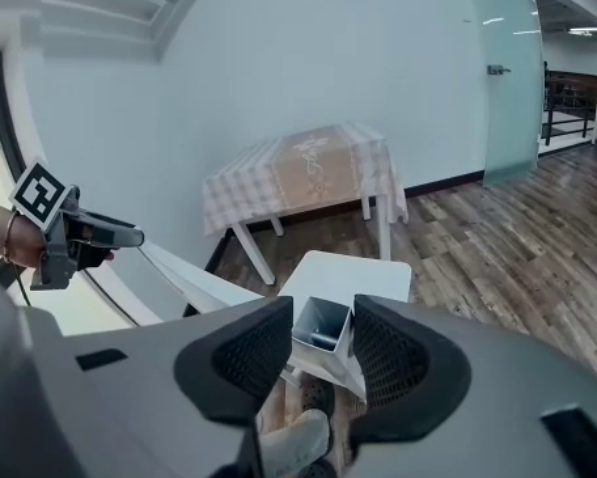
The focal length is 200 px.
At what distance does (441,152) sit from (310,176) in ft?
4.137

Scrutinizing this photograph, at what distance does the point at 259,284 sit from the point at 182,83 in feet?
5.011

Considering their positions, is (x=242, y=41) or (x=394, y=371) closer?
(x=394, y=371)

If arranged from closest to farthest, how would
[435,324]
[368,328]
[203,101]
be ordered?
[435,324] → [368,328] → [203,101]

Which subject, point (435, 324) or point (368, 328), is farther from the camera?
point (368, 328)

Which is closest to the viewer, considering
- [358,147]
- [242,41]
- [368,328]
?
[368,328]

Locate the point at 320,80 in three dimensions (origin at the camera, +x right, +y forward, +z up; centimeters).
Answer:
(11.8, 101.7, 101.8)

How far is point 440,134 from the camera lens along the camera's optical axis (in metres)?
1.138

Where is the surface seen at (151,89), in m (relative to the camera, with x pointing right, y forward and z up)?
(-1.047, 0.955, 0.942)

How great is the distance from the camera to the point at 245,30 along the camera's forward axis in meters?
0.836

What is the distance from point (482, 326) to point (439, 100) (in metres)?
1.664

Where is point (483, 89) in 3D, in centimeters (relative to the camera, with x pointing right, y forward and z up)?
(142.7, 84.8, 109.8)

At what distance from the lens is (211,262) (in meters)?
1.497

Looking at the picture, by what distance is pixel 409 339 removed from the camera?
6.6cm

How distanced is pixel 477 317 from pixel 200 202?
1.876 meters

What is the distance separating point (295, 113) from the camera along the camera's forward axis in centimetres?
116.5

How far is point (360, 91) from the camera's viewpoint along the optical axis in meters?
1.032

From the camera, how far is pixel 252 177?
785mm

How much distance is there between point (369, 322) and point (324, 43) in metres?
1.477

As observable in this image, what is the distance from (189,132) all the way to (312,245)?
4.186 feet

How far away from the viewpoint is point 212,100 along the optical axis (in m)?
1.139

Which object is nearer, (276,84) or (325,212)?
(276,84)

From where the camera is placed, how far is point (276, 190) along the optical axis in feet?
2.668
